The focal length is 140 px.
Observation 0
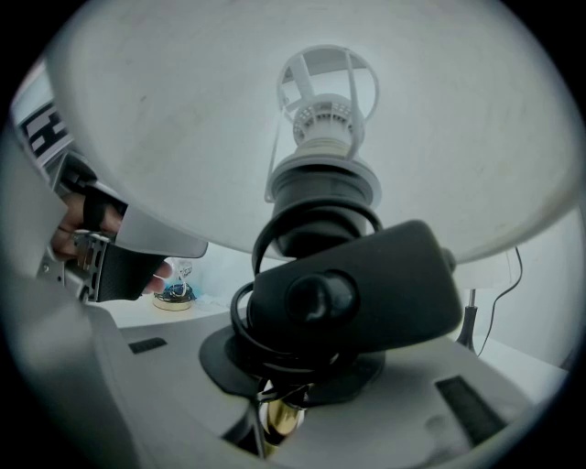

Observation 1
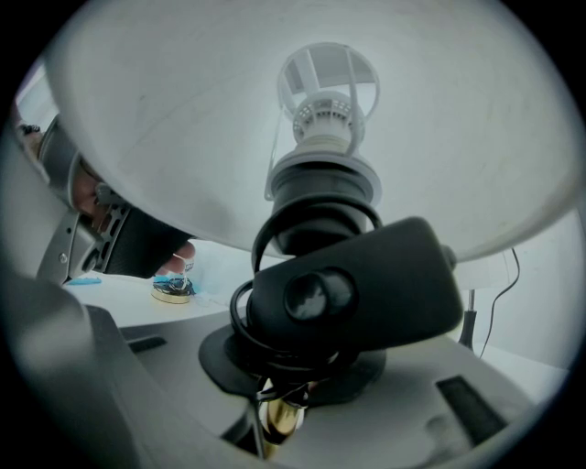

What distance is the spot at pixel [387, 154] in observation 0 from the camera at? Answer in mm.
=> That's 430 millimeters.
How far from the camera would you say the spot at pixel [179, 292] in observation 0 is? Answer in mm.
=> The depth is 393 millimeters.
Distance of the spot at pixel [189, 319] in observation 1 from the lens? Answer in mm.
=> Approximately 300 millimeters.
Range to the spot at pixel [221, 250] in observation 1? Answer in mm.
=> Its depth is about 618 millimeters.
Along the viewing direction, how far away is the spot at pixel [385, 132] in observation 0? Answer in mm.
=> 453 millimeters or so.
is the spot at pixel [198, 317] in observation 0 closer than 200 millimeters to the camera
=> no
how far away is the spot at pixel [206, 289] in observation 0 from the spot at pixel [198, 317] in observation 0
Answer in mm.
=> 227 millimeters
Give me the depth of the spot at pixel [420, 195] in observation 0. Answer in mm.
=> About 358 millimeters from the camera.
